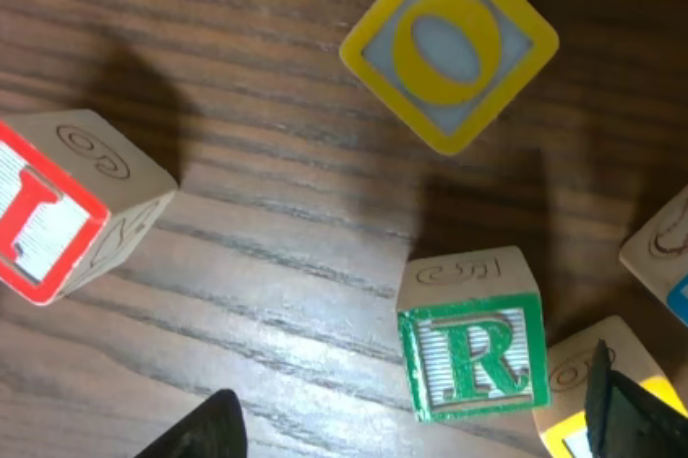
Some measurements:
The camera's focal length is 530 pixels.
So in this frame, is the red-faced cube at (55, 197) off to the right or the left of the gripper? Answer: left
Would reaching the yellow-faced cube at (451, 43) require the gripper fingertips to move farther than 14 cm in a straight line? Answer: No
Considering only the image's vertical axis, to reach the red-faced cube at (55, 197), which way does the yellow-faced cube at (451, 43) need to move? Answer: down
